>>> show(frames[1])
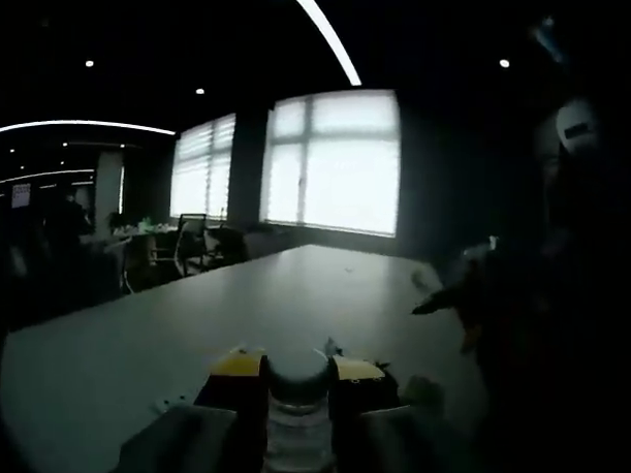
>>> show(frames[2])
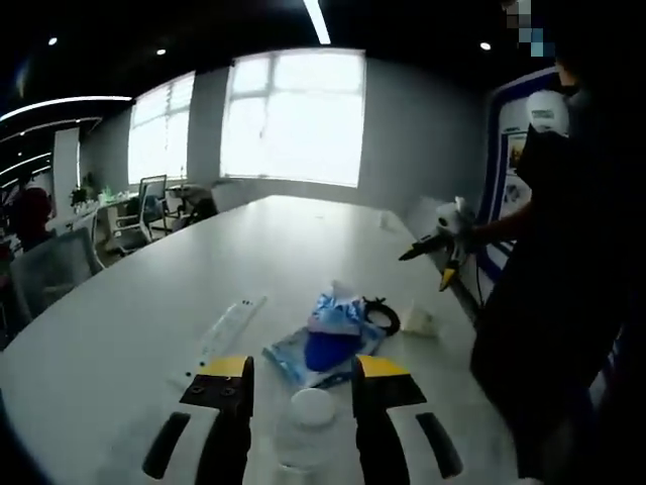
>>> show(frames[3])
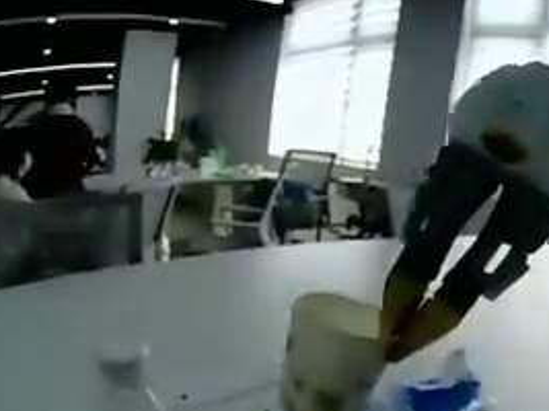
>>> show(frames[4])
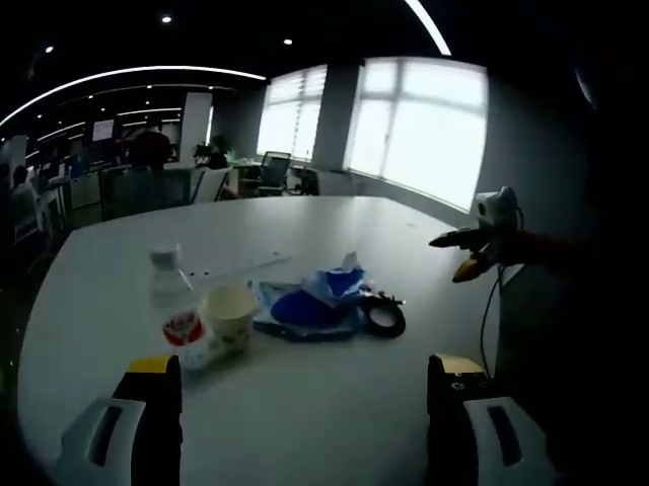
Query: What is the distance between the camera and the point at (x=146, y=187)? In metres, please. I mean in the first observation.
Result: approximately 3.80 m
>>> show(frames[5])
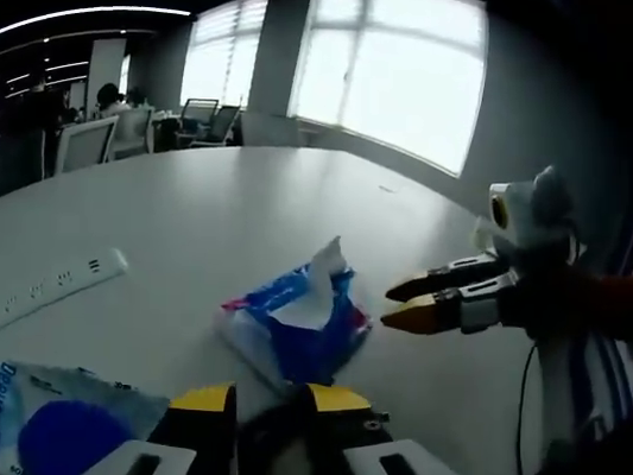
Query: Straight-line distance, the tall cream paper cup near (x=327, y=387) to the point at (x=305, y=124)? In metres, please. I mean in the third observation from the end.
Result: approximately 4.40 m
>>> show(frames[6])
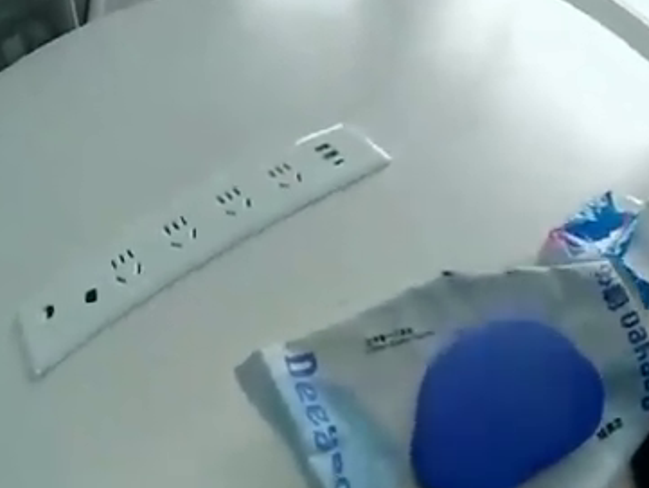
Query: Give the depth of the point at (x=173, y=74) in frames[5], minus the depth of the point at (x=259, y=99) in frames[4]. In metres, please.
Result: -0.61 m
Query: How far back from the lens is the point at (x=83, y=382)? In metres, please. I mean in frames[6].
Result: approximately 0.19 m
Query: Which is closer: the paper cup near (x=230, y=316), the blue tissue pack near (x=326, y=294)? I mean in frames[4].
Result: the paper cup
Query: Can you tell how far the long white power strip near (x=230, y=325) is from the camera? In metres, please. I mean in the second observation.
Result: approximately 0.41 m
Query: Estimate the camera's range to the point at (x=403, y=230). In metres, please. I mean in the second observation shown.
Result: approximately 1.14 m
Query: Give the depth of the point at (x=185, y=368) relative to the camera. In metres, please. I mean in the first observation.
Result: approximately 0.35 m
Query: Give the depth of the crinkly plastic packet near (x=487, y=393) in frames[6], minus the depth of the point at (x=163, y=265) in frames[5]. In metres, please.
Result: -0.12 m
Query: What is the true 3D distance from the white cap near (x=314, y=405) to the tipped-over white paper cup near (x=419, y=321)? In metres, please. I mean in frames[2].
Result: approximately 0.29 m
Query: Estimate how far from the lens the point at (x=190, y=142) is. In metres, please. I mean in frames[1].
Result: approximately 3.65 m
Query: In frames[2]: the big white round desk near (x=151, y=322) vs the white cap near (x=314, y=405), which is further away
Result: the big white round desk
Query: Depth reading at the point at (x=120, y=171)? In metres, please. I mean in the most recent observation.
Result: approximately 0.29 m
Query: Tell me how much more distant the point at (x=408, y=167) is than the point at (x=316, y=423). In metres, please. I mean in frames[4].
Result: approximately 1.99 m
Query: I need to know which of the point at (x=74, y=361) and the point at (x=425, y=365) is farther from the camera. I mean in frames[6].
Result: the point at (x=74, y=361)
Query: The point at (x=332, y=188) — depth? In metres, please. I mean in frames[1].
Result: approximately 2.59 m
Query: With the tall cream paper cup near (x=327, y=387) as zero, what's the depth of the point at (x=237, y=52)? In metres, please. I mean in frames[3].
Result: approximately 5.22 m
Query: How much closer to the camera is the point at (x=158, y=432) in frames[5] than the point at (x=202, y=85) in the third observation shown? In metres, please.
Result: 6.08 m
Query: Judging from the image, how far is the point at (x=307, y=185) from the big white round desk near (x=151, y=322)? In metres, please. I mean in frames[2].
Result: approximately 2.24 m
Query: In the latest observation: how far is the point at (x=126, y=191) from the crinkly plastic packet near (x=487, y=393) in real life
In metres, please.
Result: approximately 0.29 m
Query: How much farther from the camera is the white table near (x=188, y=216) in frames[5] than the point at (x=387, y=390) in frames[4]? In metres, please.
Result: 0.11 m
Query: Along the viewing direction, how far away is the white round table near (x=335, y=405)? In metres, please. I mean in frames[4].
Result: approximately 0.23 m
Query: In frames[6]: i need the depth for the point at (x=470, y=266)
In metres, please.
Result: approximately 0.25 m
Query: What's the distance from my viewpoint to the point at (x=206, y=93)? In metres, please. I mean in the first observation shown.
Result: approximately 2.55 m
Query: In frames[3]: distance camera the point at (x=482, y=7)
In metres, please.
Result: approximately 2.71 m
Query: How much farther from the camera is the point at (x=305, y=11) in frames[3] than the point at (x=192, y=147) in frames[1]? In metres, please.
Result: 0.97 m
